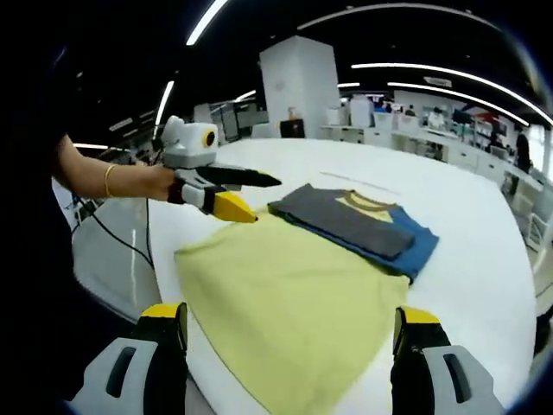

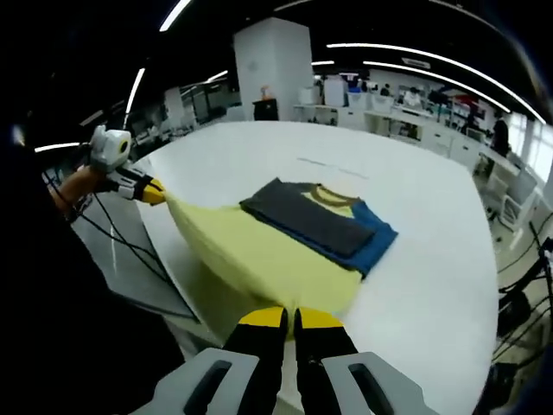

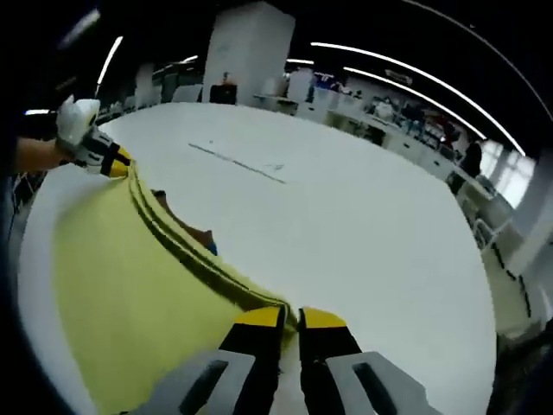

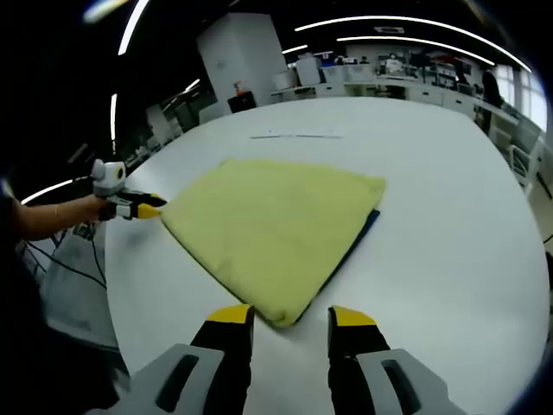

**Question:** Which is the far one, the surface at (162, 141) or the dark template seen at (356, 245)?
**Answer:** the surface at (162, 141)

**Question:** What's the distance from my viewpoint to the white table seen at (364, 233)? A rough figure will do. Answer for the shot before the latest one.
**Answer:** roughly 0.22 m

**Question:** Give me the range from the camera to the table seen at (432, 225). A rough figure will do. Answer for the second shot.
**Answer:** roughly 0.35 m

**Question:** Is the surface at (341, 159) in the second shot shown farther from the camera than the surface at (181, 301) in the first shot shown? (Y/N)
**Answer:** Y

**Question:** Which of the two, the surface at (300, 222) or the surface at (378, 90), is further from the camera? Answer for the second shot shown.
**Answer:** the surface at (378, 90)

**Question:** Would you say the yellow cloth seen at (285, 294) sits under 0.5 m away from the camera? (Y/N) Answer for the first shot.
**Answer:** Y

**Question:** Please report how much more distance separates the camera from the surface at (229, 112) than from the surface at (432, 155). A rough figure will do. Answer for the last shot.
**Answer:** roughly 2.36 m

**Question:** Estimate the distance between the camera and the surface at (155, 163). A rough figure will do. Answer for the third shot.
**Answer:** roughly 0.28 m

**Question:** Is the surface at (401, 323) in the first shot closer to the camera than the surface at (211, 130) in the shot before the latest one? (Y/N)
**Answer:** Y

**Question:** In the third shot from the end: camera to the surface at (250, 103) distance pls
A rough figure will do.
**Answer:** roughly 2.76 m

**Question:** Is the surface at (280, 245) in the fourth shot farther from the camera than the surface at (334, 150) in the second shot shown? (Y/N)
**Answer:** N

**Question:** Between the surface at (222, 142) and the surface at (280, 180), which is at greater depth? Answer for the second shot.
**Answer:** the surface at (222, 142)

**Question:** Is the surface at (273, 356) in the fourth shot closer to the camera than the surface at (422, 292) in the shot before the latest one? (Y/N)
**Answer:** Y

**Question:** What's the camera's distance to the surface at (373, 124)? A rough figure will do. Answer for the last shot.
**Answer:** roughly 0.39 m

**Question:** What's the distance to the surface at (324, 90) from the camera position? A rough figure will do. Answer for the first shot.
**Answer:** roughly 2.60 m

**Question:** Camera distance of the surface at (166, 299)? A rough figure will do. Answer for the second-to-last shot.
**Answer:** roughly 0.11 m

